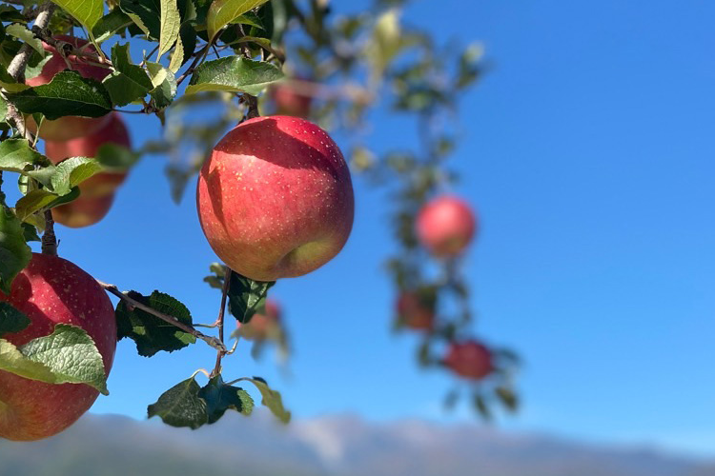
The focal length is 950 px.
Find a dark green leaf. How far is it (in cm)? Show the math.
Position in the image: (65, 97)
Endpoints: (10, 100), (109, 96)
Size in the image = √((109 - 10)² + (100 - 96)²) = 99 px
Actual size ≈ 4.9 cm
Depth = focal length × actual size / size in the image = 950 × 4.9 / 99 = 47.0 cm
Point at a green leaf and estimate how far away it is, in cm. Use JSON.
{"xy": [33, 358], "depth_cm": 38.3}
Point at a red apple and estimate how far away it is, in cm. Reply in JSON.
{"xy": [46, 310], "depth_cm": 48.2}
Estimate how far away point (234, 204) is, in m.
0.535
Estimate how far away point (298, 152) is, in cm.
54.2
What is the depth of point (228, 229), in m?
0.541
